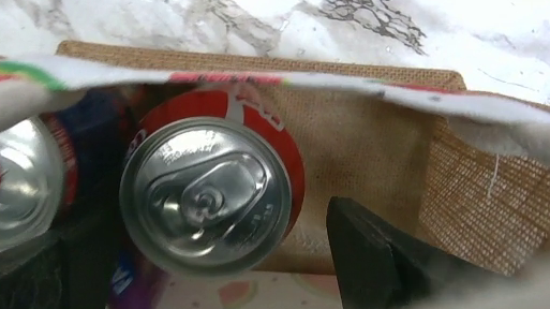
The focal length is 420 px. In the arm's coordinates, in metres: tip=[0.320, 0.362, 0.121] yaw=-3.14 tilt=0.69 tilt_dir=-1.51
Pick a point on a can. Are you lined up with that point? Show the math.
Can: at (213, 182)
Going straight down, the gripper lands at: (223, 205)
Offset right in the picture: about -0.002 m
Offset up in the picture: about 0.012 m
Picture right, in the arm's axes = (cos(yaw), sin(yaw)) = (cos(-3.14), sin(-3.14)) = (-1.000, -0.002)
Picture up, in the arm's axes = (-sin(yaw), cos(yaw)) = (0.002, -1.000)
Move = offset right * picture right + offset up * picture up = -0.002 * (-1.000, -0.002) + 0.012 * (0.002, -1.000) = (0.002, -0.012) m
Goal = tip + move = (0.320, 0.362) + (0.002, -0.012) = (0.322, 0.350) m
Length of the move = sqrt(0.002^2 + (-0.012)^2) = 0.012 m
Lined up (within 0.02 m)? 0.012 < 0.02, so yes
